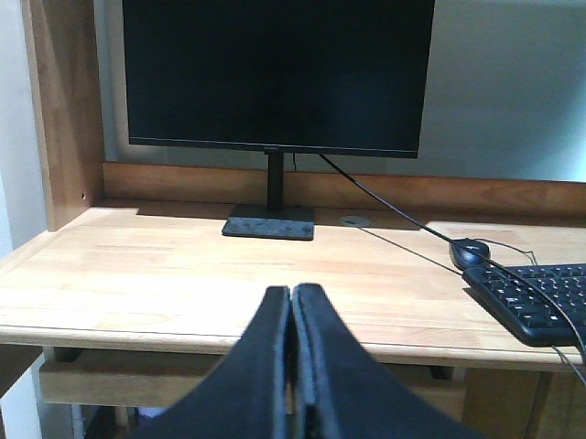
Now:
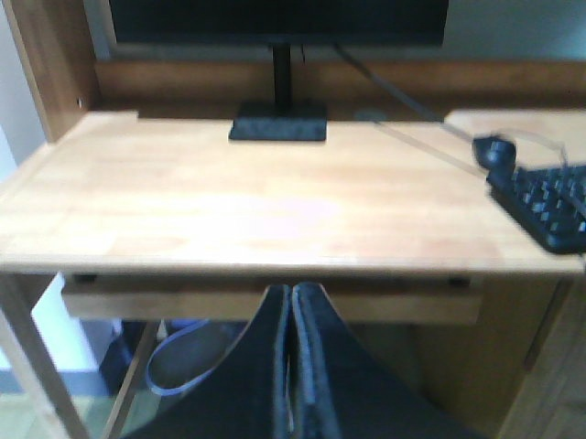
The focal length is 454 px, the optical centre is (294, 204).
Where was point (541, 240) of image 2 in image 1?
[518, 332]
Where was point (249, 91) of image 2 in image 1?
[243, 195]
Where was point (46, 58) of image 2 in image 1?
[61, 153]
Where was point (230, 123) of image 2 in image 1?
[224, 220]
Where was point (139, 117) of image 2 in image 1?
[139, 212]
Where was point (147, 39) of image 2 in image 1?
[157, 142]
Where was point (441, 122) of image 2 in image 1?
[421, 227]
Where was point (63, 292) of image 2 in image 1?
[41, 370]
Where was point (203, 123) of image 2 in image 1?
[198, 220]
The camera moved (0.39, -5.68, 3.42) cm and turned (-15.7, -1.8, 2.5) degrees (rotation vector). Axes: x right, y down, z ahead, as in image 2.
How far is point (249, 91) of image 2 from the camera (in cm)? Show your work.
In image 1: (243, 195)
Lens distortion: small
With the camera's turn undone = (243, 195) rotated by (15.7, 1.8, -2.5) degrees = (252, 69)
Disparity in y = 69 − 91 = -22 px
Pixels from centre = 69 − 204 = -135 px
Depth = (focal length × move down − pixels from centre × move ahead) ÷ disparity = (454 × (-5.68) − (-135) × 3.42) ÷ (-22) = (-2578.72 − (-461.7)) ÷ (-22) = -2117.02 ÷ (-22) = 96.2 cm
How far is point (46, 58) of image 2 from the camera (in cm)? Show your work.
In image 1: (61, 153)
Lens distortion: small
With the camera's turn undone = (61, 153) rotated by (15.7, 1.8, -2.5) degrees = (59, 32)
Disparity in y = 32 − 58 = -26 px
Pixels from centre = 32 − 204 = -172 px
Depth = (focal length × move down − pixels from centre × move ahead) ÷ disparity = (454 × (-5.68) − (-172) × 3.42) ÷ (-26) = (-2578.72 − (-588.24)) ÷ (-26) = -1990.48 ÷ (-26) = 76.6 cm
